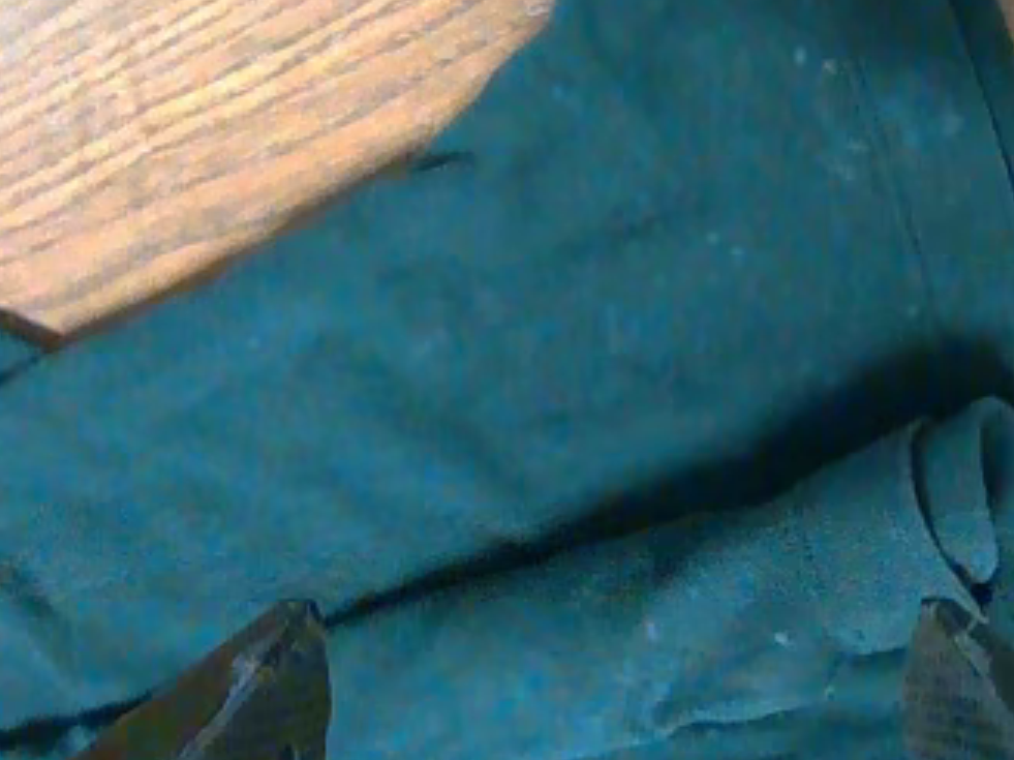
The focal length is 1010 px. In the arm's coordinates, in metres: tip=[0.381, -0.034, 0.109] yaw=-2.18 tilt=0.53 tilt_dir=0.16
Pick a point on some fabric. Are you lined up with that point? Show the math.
Fabric: at (655, 395)
Going straight down, the gripper lands at: (808, 483)
Gap right in the image ≈ -0.039 m
Gap up in the image ≈ 0.011 m
Image right, in the arm's axes = (cos(yaw), sin(yaw)) = (cos(-2.18), sin(-2.18)) = (-0.572, -0.820)
Image up, in the arm's axes = (-sin(yaw), cos(yaw)) = (0.820, -0.572)
Move = gap right × image right + gap up × image up = -0.039 × (-0.572, -0.820) + 0.011 × (0.820, -0.572) = (0.031, 0.026) m
Goal = tip + move = (0.381, -0.034) + (0.031, 0.026) = (0.412, -0.008) m
Distance to move = √(0.031² + 0.026²) = 0.040 m
Lined up (within 0.02 m)? 0.040 ≥ 0.02, so no
